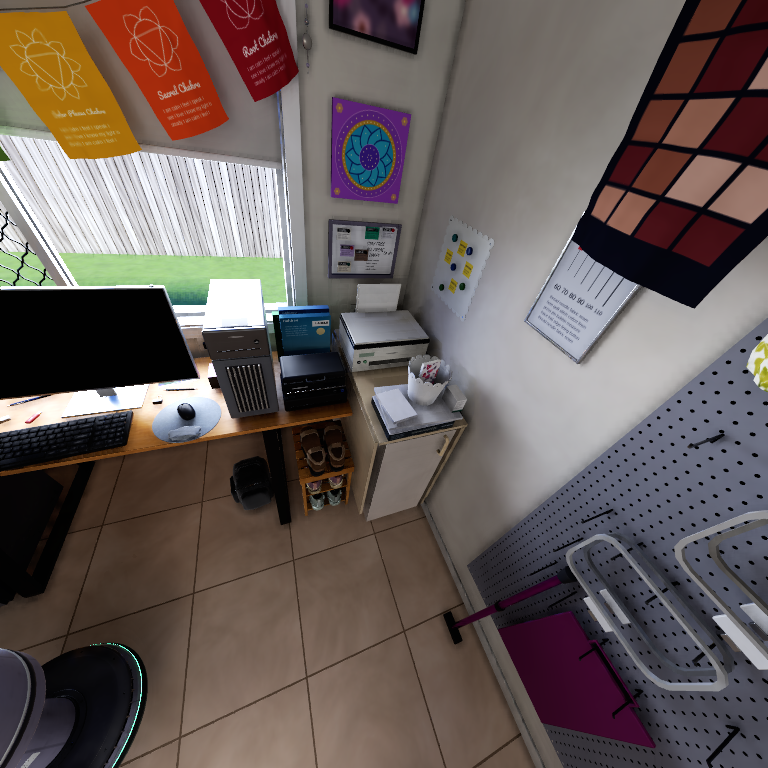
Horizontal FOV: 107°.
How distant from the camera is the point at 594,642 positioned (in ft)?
2.458

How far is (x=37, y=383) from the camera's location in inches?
40.31

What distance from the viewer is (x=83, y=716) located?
88.6 centimetres

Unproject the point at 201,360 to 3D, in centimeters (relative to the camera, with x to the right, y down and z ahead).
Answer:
(-94.8, -12.2, 145.7)

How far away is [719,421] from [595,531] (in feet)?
1.351

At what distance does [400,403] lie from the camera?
1.166 meters

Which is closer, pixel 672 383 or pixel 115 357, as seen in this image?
pixel 672 383

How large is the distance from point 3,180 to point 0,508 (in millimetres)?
1307

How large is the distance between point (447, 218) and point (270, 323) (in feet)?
3.322

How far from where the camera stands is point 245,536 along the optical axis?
5.101 ft

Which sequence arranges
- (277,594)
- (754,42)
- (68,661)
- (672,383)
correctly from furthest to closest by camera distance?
(277,594) > (68,661) > (672,383) > (754,42)

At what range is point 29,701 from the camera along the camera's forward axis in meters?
0.655

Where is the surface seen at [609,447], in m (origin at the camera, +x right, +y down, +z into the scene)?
(0.575, 0.162, 0.714)

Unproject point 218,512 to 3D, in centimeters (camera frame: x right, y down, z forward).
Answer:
(-95.8, 74.4, 162.3)

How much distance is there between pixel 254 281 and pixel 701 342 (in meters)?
1.395

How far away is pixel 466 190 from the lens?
42.35 inches

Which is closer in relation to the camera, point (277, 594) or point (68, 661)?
point (68, 661)

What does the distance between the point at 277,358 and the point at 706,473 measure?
1.611 meters

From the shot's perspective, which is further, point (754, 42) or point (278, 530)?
point (278, 530)

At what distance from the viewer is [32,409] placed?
1.119 m

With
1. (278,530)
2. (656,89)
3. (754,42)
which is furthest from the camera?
(278,530)

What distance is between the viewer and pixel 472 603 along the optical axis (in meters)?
1.420

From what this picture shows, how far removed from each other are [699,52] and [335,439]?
1.467m
